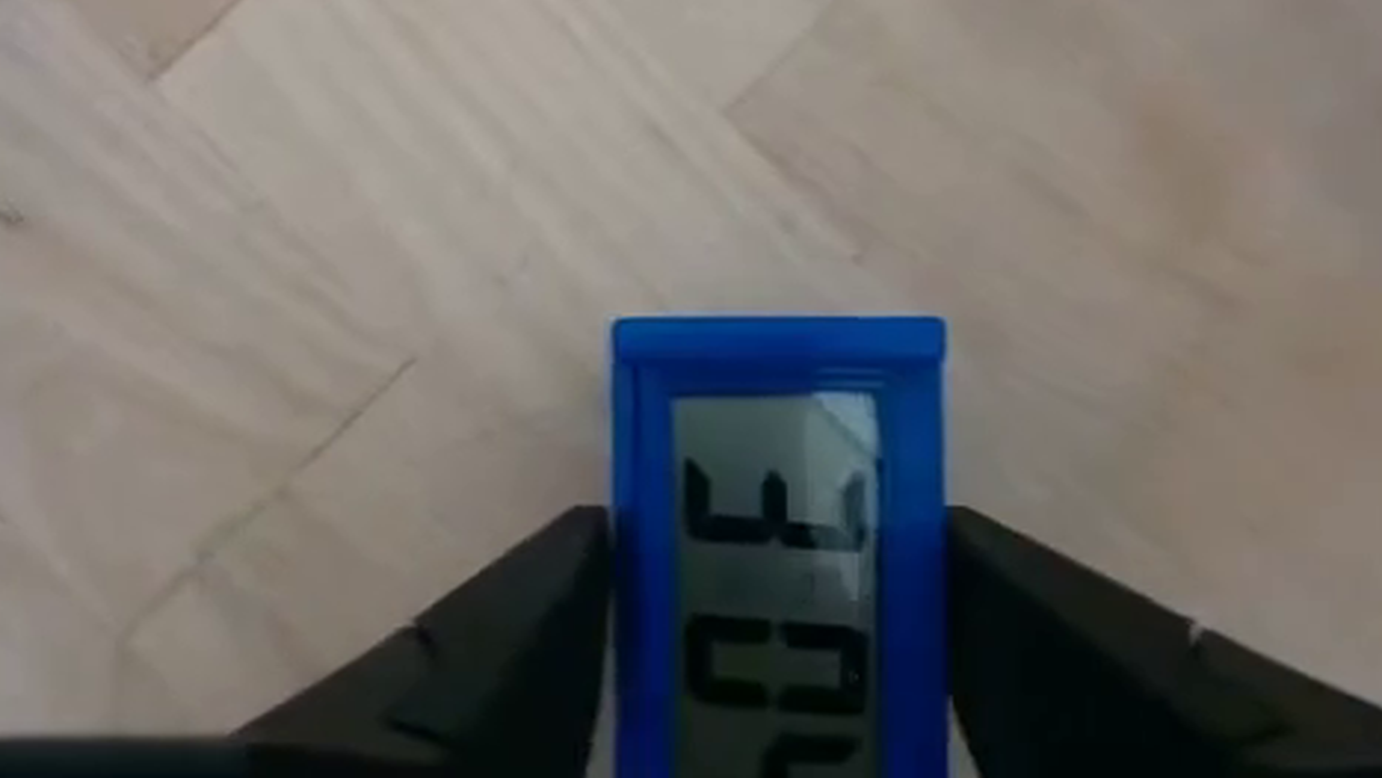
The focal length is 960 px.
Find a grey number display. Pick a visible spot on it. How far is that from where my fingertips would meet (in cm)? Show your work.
Where the fingertips would meet: pixel (766, 542), depth ~ 10.9 cm
Grey number display: pixel (779, 436), depth ~ 9.7 cm
Ahead = object depth - fingertip depth = 9.7 - 10.9 = -1.2 cm
Right of the fingertips ~ 0.0 cm
Down from the fingertips ~ -1.3 cm
Distance = sqrt(ahead**2 + right**2 + down**2) = sqrt((-1.2)**2 + 0.0**2 + (-1.3)**2) = 1.8 cm
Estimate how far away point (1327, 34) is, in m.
0.122
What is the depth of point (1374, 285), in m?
0.119
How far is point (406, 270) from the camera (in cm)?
11.5
